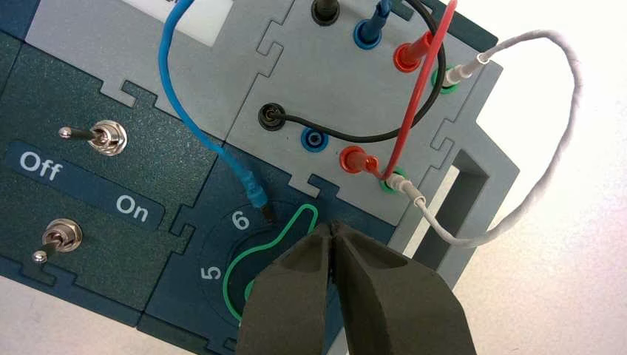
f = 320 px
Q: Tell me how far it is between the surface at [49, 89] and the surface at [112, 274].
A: 3.6 inches
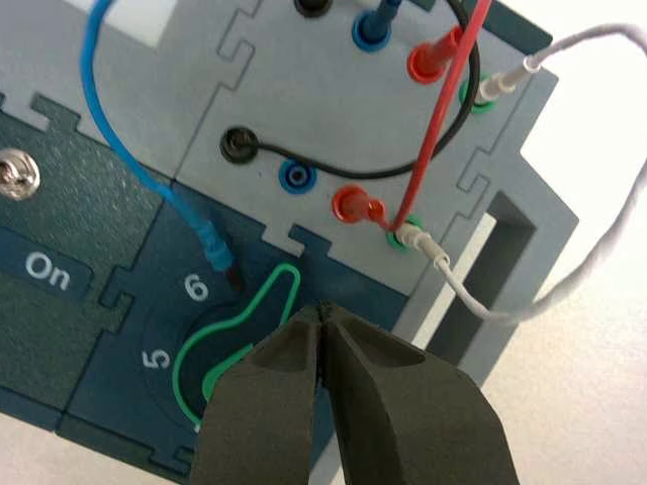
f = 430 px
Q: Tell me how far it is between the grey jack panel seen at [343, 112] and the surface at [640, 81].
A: 8.5 inches
